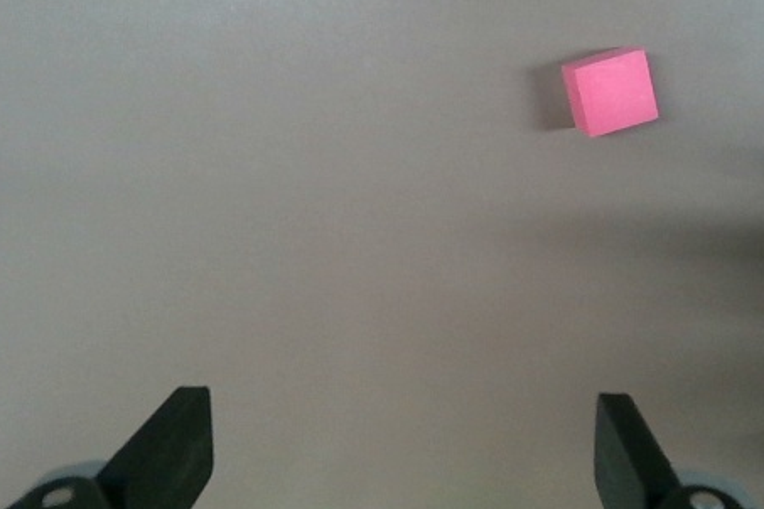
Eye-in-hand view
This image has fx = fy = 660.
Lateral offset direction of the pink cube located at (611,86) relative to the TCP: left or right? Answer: right
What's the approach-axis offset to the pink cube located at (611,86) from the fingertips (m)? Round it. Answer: 0.38m
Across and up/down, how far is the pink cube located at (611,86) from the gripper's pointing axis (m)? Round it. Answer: right: 0.15m, up: 0.11m
